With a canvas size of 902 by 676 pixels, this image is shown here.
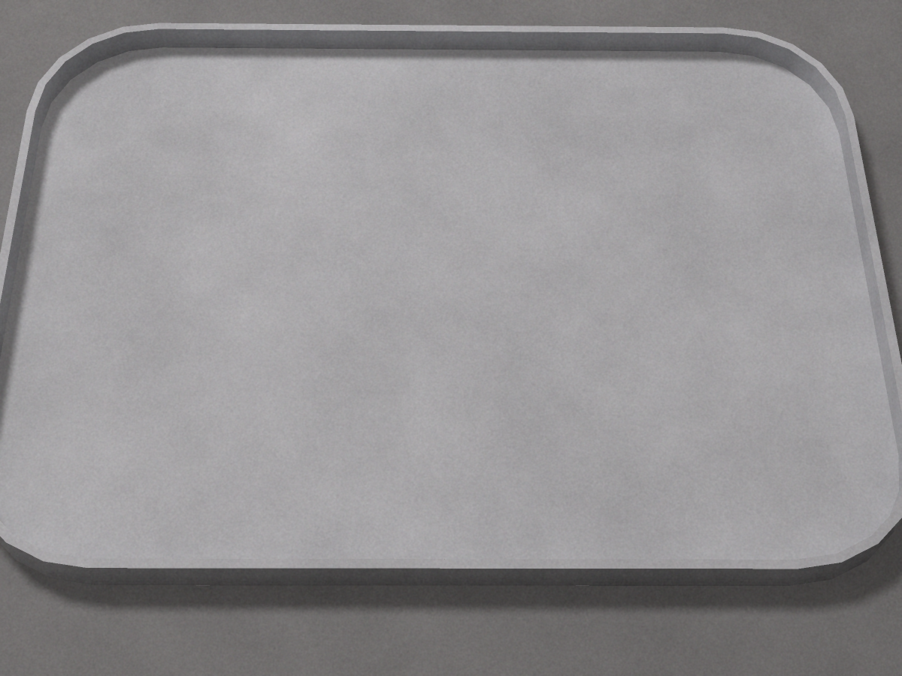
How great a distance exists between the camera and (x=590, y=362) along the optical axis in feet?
1.585

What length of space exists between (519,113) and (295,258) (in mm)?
100

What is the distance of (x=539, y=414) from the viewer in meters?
0.473

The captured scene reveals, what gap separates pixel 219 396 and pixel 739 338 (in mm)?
168

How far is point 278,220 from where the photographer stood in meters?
0.511

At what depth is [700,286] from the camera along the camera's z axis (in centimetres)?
50.0

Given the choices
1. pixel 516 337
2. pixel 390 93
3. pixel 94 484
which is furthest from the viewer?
pixel 390 93

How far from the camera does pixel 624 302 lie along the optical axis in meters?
0.496

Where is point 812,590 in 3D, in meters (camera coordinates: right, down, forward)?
(0.107, 0.075, 0.446)

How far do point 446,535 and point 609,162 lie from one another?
0.154 metres

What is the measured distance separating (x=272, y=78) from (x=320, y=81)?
0.057 feet

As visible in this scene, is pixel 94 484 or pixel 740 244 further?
pixel 740 244

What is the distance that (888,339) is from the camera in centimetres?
47.8

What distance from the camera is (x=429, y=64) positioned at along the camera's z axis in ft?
1.802

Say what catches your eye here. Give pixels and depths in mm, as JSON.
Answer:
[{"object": "tray", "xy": [444, 312], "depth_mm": 492}]

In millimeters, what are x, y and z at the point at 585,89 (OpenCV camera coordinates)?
(49, -90, 544)

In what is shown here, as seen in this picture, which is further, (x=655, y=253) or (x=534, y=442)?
(x=655, y=253)

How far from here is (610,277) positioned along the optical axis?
1.643 feet
